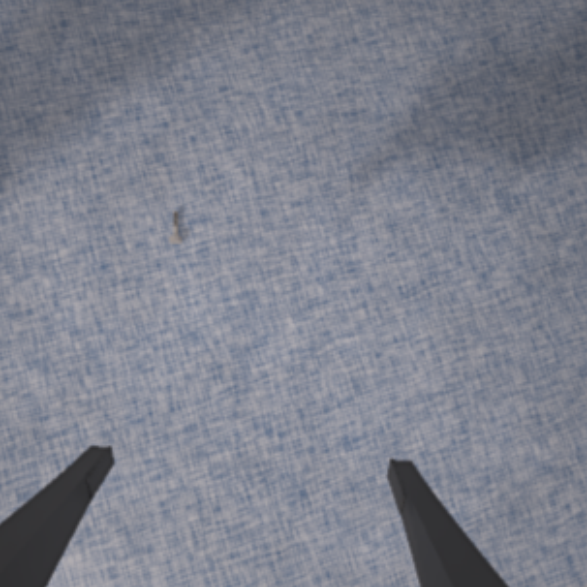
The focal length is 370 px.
- How far off are the gripper fingertips from the bolt? Give it in inches.
= 8.8
